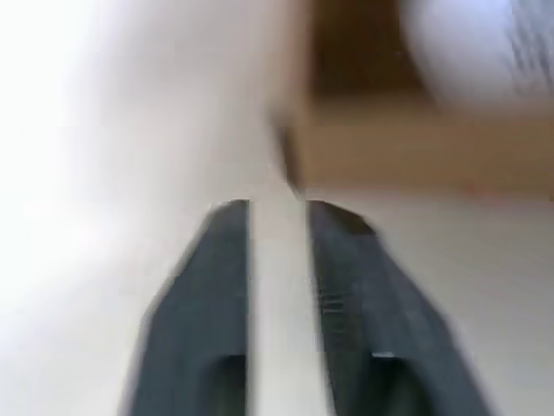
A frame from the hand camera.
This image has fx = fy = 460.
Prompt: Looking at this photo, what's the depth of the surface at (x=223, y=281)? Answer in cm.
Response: 6.8

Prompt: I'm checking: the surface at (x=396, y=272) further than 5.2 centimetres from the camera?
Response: yes

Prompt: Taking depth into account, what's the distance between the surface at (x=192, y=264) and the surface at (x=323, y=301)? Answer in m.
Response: 0.021

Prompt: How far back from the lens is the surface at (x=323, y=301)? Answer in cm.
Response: 7.2

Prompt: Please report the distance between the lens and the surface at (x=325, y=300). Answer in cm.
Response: 7.2

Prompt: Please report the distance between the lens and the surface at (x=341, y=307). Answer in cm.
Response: 6.7

